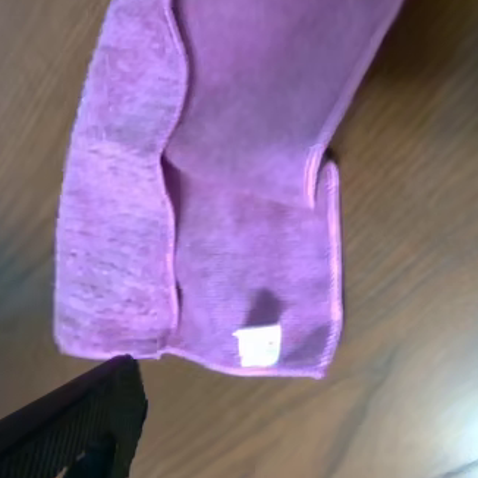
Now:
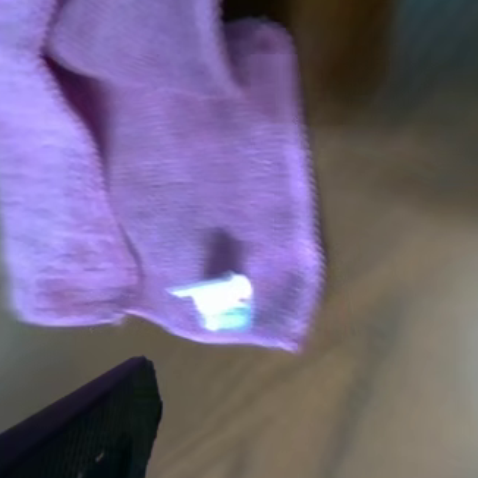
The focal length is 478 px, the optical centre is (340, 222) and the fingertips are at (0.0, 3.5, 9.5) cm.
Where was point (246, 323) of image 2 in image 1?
[275, 361]
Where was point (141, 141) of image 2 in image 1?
[207, 221]
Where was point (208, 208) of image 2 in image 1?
[257, 274]
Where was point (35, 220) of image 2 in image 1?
[101, 270]
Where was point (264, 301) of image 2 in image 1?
[291, 345]
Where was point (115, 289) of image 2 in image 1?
[157, 331]
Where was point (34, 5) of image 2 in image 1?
[161, 124]
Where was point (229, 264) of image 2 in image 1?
[267, 316]
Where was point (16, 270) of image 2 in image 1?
[63, 308]
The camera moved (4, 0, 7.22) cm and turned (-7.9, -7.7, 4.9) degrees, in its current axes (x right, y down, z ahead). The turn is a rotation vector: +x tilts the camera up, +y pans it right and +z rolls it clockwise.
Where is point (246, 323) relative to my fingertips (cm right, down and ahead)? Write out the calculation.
In image 1: (275, 361)
Lens distortion: small
Corrected for the turn = (275, 361) rotated by (7.9, 7.7, -4.9) degrees = (349, 293)
Disparity in x = 349 - 246 = 103 px
Pixels from centre = 349 - 340 = 9 px
Depth = (focal length × move right - pixels from centre × move ahead) / disparity = (478 × 4 - 9 × 7.22) / 103 = (1912 - 64.98) / 103 = 1847.02 / 103 = 17.9 cm
Right of the camera = (x - centre x) × depth / focal length = (246 - 340) × 17.9 / 478 = -3.5 cm
Down from the camera = (y - centre y) × depth / focal length = (323 - 222) × 17.9 / 478 = 3.8 cm
Offset = (right, down, depth) - fingertips = (-3.5, 3.8, 17.9) - (0.0, 3.5, 9.5) = (-3.5, 0.3, 8.4) cm
Would closing now pinch that exact spot? no
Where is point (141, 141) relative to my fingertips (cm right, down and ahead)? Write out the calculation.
In image 1: (207, 221)
Lens distortion: small
Corrected for the turn = (207, 221) rotated by (7.9, 7.7, -4.9) degrees = (271, 164)
Disparity in x = 271 - 141 = 130 px
Pixels from centre = 271 - 340 = -69 px
Depth = (focal length × move right - pixels from centre × move ahead) / disparity = (478 × 4 - (-69) × 7.22) / 130 = (1912 - (-498.18)) / 130 = 2410.18 / 130 = 18.5 cm
Right of the camera = (x - centre x) × depth / focal length = (141 - 340) × 18.5 / 478 = -7.7 cm
Down from the camera = (y - centre y) × depth / focal length = (141 - 222) × 18.5 / 478 = -3.1 cm
Offset = (right, down, depth) - fingertips = (-7.7, -3.1, 18.5) - (0.0, 3.5, 9.5) = (-7.7, -6.6, 9.0) cm
Would closing now pinch that exact spot? no
